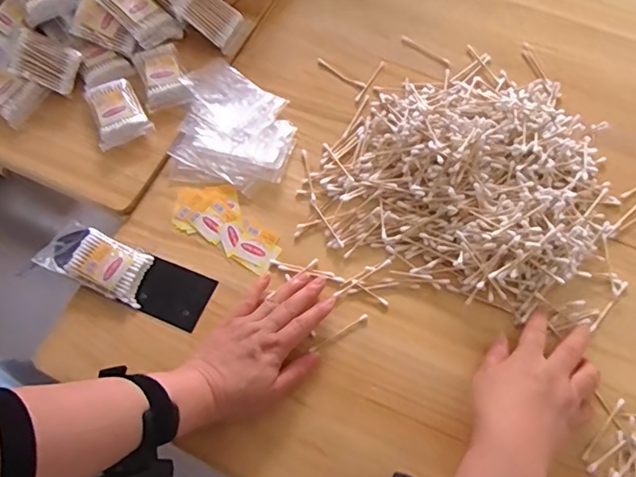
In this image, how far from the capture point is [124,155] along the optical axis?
1.965 ft

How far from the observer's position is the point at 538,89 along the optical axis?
0.611 m

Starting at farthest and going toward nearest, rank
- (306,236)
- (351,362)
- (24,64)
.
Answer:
(24,64) > (306,236) > (351,362)

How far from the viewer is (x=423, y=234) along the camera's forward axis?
546mm

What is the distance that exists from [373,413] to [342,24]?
1.648 ft

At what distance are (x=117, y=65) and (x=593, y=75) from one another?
0.614 meters

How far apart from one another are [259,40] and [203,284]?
34.4cm

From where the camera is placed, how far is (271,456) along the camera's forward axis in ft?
1.556

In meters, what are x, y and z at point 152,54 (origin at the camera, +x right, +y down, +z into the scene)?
(-0.208, -0.231, 0.640)

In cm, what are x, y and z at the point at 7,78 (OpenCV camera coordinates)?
(-38.0, -19.6, 62.4)

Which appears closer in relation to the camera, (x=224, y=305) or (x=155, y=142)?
(x=224, y=305)

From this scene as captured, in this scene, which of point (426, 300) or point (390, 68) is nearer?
point (426, 300)

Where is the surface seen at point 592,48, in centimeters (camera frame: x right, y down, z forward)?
(35.7, -24.7, 66.3)

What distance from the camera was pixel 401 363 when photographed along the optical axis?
0.510 meters

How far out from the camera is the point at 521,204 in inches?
20.35

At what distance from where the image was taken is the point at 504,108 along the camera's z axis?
0.573 metres

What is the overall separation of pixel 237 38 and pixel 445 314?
44.1 centimetres

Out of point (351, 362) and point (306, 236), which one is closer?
point (351, 362)

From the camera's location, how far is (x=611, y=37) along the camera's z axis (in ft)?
2.168

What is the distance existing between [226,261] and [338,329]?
5.62 inches

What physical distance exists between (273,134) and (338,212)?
0.125 meters

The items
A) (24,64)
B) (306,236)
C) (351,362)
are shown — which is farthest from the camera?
(24,64)

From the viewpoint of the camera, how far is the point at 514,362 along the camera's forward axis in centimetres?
45.0
